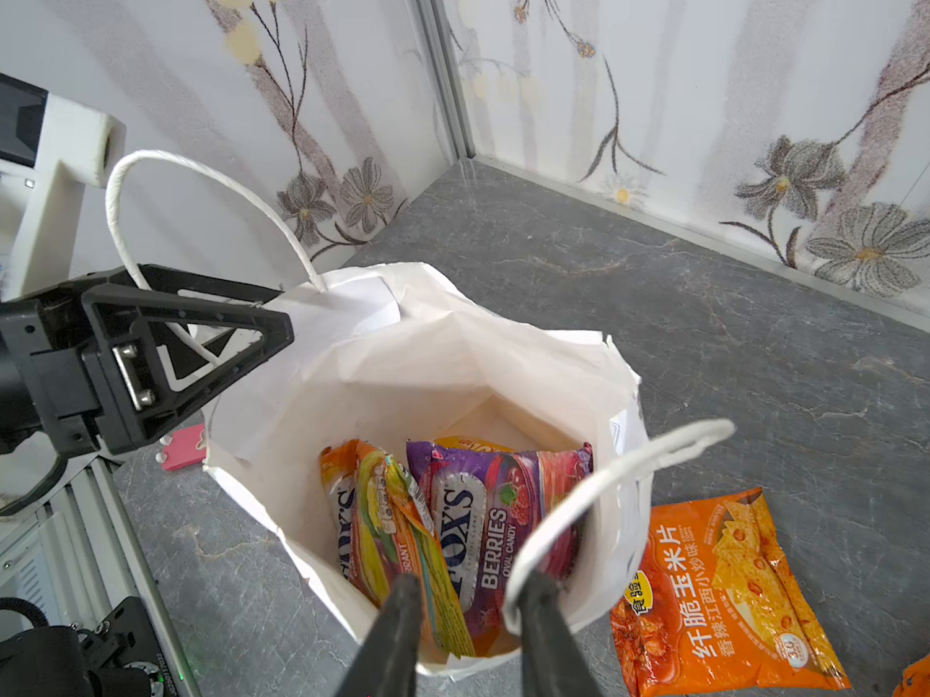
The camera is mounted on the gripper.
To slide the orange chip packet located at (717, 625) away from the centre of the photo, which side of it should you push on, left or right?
Left.

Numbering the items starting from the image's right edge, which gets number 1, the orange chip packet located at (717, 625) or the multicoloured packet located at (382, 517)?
The orange chip packet.

